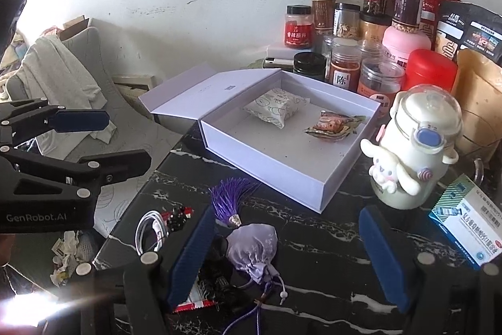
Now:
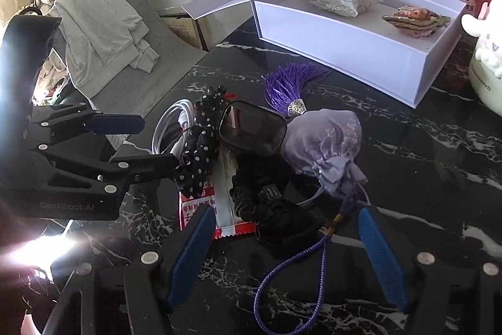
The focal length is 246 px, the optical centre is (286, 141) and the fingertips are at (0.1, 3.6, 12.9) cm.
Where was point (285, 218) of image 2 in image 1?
[233, 298]
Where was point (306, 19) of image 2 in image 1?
[239, 145]
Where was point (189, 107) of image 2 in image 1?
[160, 218]
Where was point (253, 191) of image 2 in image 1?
[211, 282]
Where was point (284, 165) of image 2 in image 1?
[229, 263]
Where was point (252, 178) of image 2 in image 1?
[210, 273]
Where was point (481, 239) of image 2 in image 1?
[366, 302]
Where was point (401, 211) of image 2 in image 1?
[306, 288]
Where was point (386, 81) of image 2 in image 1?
[299, 194]
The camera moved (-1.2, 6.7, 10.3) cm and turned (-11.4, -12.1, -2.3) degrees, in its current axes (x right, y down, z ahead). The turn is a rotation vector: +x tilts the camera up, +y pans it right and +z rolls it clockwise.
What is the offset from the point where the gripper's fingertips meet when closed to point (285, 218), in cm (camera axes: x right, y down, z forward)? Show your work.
Same point in image 1: (233, 298)
Lens distortion: too large to triangulate
Depth ≈ 14.0 cm
Right of the camera = (x − centre x) × depth / focal length = (285 − 286) × 14.0 / 246 = -0.1 cm
Down from the camera = (y − centre y) × depth / focal length = (218 − 141) × 14.0 / 246 = 4.4 cm
Offset = (right, down, depth) − fingertips = (-0.1, 4.4, 14.0) − (0.1, 3.6, 12.9) = (-0.2, 0.8, 1.1) cm
Would the fingertips close on that exact spot? maybe
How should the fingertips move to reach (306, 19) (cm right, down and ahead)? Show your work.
Same point in image 1: (239, 145)
Lens distortion: too large to triangulate
Depth ≈ 23.9 cm
Right of the camera ≈ 2.1 cm
Down from the camera ≈ -13.0 cm
Offset = (right, down, depth) − fingertips = (2.1, -13.0, 23.9) − (0.1, 3.6, 12.9) = (2.0, -16.6, 11.0) cm
Would the fingertips close on that exact spot? no
